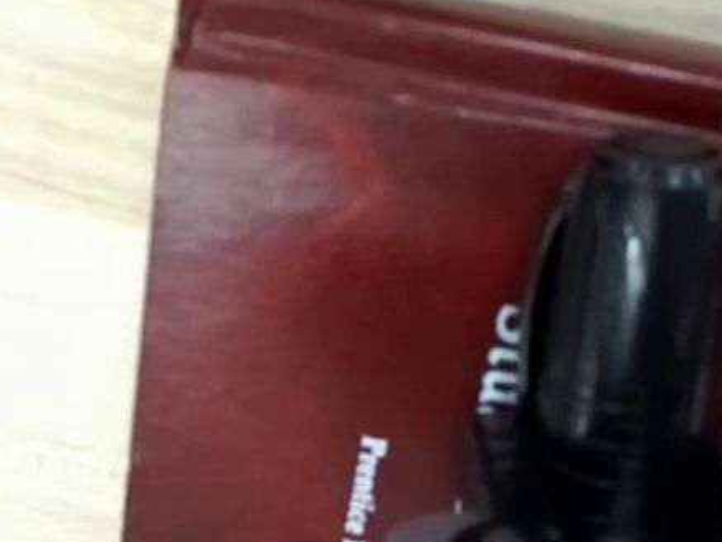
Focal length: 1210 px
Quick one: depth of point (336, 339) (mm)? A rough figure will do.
Close to 167 mm.
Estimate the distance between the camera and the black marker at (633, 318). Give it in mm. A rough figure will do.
Roughly 146 mm from the viewpoint.
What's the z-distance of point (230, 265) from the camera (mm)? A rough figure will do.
Close to 165 mm.
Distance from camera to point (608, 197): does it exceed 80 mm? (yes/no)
yes
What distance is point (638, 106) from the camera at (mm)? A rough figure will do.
Depth: 156 mm.
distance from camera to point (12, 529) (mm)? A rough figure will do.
The depth is 221 mm.
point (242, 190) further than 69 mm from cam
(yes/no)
yes
